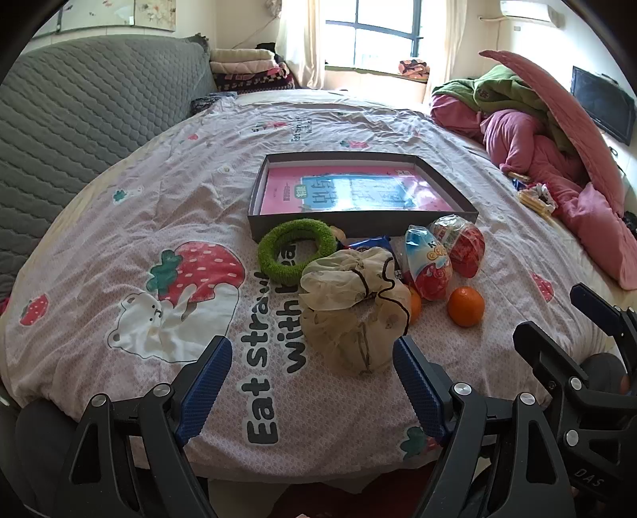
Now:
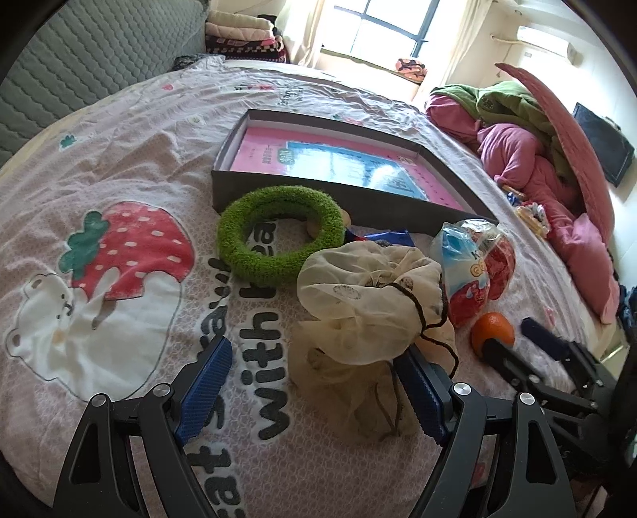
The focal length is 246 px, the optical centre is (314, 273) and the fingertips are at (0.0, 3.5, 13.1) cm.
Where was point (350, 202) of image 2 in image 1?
[347, 222]
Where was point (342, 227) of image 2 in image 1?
[333, 241]
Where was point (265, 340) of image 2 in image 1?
[291, 316]
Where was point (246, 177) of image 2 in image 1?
[272, 217]
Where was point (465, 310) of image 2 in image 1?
[429, 285]
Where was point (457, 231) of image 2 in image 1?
[418, 230]
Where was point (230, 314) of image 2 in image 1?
[270, 302]
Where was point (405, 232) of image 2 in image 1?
[383, 238]
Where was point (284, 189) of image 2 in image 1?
[296, 222]
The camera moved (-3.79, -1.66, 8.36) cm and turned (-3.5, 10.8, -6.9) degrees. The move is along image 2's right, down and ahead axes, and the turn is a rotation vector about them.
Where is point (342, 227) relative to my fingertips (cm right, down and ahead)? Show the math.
Same point in image 1: (333, 241)
Lens distortion: small
Without the rotation = (333, 241) rotated by (3.5, -10.8, 6.9) degrees = (291, 225)
Disparity in x = 291 − 342 = -51 px
Pixels from centre = 291 − 314 = -23 px
Depth = (focal length × move right − pixels from centre × move ahead) ÷ disparity = (246 × (-3.79) − (-23) × 8.36) ÷ (-51) = (-932.34 − (-192.28)) ÷ (-51) = -740.06 ÷ (-51) = 14.5 cm
Right of the camera = (x − centre x) × depth ÷ focal length = (342 − 314) × 14.5 ÷ 246 = 1.7 cm
Down from the camera = (y − centre y) × depth ÷ focal length = (227 − 273) × 14.5 ÷ 246 = -2.7 cm
From the fingertips = (right, down, depth) − fingertips = (1.7, -2.7, 14.5) − (0.0, 3.5, 13.1) = (1.7, -6.2, 1.4) cm
Between the fingers? no
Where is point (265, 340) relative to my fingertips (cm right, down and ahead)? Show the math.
Same point in image 1: (291, 316)
Lens distortion: small
Without the rotation = (291, 316) rotated by (3.5, -10.8, 6.9) degrees = (239, 296)
Disparity in y = 296 − 340 = -44 px
Pixels from centre = 296 − 273 = 23 px
Depth = (focal length × move down − pixels from centre × move ahead) ÷ disparity = (246 × (-1.66) − 23 × 8.36) ÷ (-44) = (-408.36 − 192.28) ÷ (-44) = -600.64 ÷ (-44) = 13.7 cm
Right of the camera ≈ -2.8 cm
Down from the camera ≈ 3.9 cm
From the fingertips = (right, down, depth) − fingertips = (-2.8, 3.9, 13.7) − (0.0, 3.5, 13.1) = (-2.8, 0.4, 0.6) cm
Between the fingers? maybe
